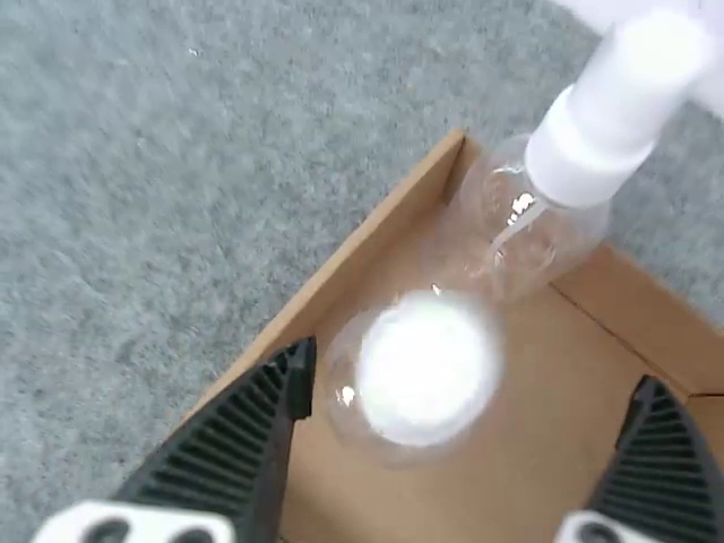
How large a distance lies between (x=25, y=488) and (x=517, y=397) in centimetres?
19.6

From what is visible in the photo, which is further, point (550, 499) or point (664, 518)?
point (550, 499)

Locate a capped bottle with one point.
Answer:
[422,363]

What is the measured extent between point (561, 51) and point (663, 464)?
0.260 m

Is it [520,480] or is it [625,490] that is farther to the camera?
[520,480]

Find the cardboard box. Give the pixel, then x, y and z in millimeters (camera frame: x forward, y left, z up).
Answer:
(380,232), at (192, -3, 15)

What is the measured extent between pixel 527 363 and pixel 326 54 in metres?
0.185

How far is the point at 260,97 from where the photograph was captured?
0.839 ft

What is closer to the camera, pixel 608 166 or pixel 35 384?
pixel 608 166

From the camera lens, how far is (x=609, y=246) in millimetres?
189

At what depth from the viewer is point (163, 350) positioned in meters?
0.211

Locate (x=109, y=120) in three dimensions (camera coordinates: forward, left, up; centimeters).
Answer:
(24.3, 12.5, 7.2)

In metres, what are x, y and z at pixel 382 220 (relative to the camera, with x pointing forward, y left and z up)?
(0.182, -0.004, 0.019)

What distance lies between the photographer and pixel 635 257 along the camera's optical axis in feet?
0.813

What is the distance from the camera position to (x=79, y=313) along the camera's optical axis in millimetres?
213

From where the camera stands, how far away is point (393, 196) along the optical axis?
0.185 meters

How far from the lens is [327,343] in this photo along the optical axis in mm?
217

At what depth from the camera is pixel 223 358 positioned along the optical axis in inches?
8.37
